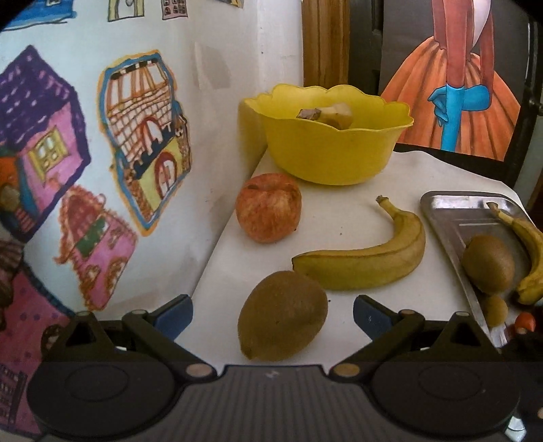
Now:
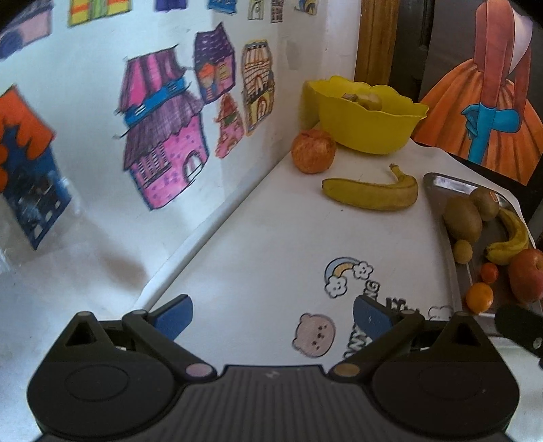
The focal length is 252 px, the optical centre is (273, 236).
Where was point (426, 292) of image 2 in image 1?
hidden
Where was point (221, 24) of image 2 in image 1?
[27, 52]
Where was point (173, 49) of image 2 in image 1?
out of view
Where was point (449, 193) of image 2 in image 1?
[453, 215]
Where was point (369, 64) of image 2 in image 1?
[321, 63]
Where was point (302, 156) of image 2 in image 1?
[254, 224]
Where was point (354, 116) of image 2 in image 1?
[319, 141]
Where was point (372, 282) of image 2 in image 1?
hidden
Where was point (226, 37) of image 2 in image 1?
[48, 72]
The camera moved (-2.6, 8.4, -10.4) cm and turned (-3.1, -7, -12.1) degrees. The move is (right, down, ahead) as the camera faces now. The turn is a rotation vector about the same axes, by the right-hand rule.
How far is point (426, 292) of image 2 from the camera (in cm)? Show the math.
In image 1: hidden, so can't triangulate
Estimated depth ≈ 21.4 cm
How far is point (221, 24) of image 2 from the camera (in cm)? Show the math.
In image 1: (27, 52)
Lens distortion: too large to triangulate
Estimated depth ≈ 14.6 cm
